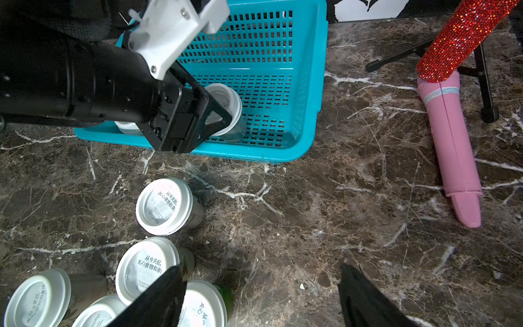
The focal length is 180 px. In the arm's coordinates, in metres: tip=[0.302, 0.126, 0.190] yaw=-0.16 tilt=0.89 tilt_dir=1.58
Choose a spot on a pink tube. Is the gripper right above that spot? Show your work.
Pink tube: at (440, 94)
Spot straight below the gripper: (285, 260)
Offset right in the image ≈ 0.233 m
Offset up in the image ≈ 0.206 m
Image right, in the arm's axes = (cos(yaw), sin(yaw)) = (cos(-0.16), sin(-0.16)) = (0.987, -0.159)
Image up, in the arm's axes = (-sin(yaw), cos(yaw)) = (0.159, 0.987)
Move = offset right * image right + offset up * image up = 0.233 * (0.987, -0.159) + 0.206 * (0.159, 0.987) = (0.263, 0.166) m
Target = tip + move = (0.302, 0.126) + (0.263, 0.166) = (0.565, 0.292) m
Length of the move = sqrt(0.263^2 + 0.166^2) = 0.311 m
Lined up (within 0.02 m)? 0.311 >= 0.02, so no
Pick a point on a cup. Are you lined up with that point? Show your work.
Cup: at (226, 96)
Spot straight below the gripper: (285, 260)
Offset right in the image ≈ -0.068 m
Offset up in the image ≈ 0.201 m
Image right, in the arm's axes = (cos(yaw), sin(yaw)) = (cos(-0.16), sin(-0.16)) = (0.987, -0.159)
Image up, in the arm's axes = (-sin(yaw), cos(yaw)) = (0.159, 0.987)
Move = offset right * image right + offset up * image up = -0.068 * (0.987, -0.159) + 0.201 * (0.159, 0.987) = (-0.035, 0.209) m
Target = tip + move = (0.302, 0.126) + (-0.035, 0.209) = (0.267, 0.335) m
Length of the move = sqrt((-0.035)^2 + 0.209^2) = 0.212 m
Lined up (within 0.02 m)? 0.212 >= 0.02, so no
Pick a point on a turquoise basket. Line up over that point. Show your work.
Turquoise basket: at (264, 55)
Spot straight below the gripper: (285, 260)
Offset right in the image ≈ -0.022 m
Offset up in the image ≈ 0.342 m
Image right, in the arm's axes = (cos(yaw), sin(yaw)) = (cos(-0.16), sin(-0.16)) = (0.987, -0.159)
Image up, in the arm's axes = (-sin(yaw), cos(yaw)) = (0.159, 0.987)
Move = offset right * image right + offset up * image up = -0.022 * (0.987, -0.159) + 0.342 * (0.159, 0.987) = (0.033, 0.341) m
Target = tip + move = (0.302, 0.126) + (0.033, 0.341) = (0.335, 0.467) m
Length of the move = sqrt(0.033^2 + 0.341^2) = 0.343 m
Lined up already (within 0.02 m)? 0.343 >= 0.02, so no
